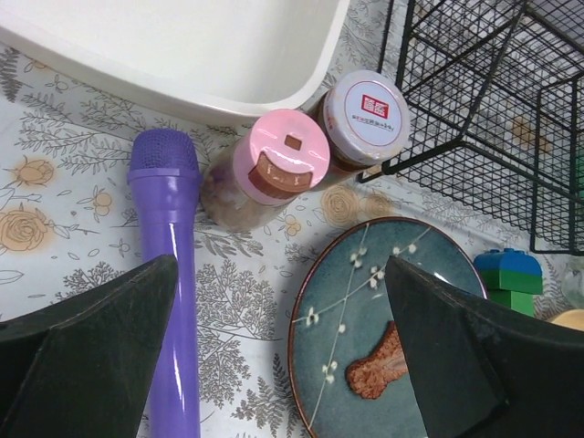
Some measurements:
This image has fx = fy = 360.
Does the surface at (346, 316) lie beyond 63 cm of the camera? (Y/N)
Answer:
N
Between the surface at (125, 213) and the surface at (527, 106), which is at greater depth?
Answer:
surface at (527, 106)
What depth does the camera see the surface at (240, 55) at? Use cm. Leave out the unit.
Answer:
30.2
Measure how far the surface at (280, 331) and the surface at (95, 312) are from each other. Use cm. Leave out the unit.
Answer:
21.1
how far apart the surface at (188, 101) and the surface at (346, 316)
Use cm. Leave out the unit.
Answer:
20.4
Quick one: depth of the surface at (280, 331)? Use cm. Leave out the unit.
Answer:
28.3
